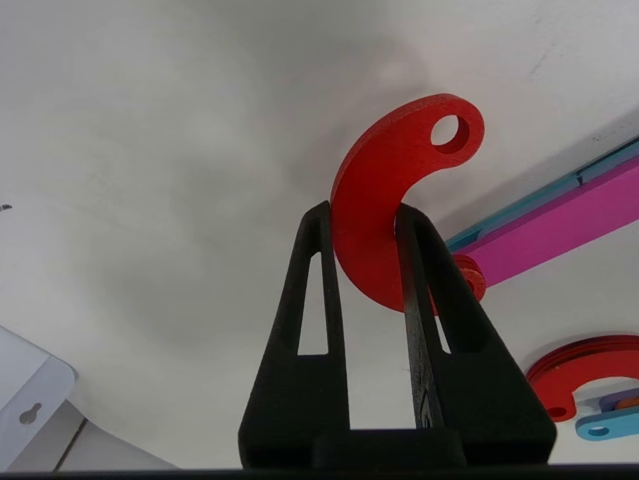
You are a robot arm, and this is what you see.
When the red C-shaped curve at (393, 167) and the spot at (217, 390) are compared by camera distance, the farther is the spot at (217, 390).
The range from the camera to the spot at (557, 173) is 13.9 cm.
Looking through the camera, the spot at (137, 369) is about 26.7 cm away.
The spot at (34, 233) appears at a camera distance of 20.3 cm.
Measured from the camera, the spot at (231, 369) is 25.6 cm away.
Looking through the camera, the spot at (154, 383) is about 27.5 cm away.
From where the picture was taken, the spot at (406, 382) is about 23.7 cm away.
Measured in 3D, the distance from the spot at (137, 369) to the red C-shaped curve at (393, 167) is 22.2 cm.
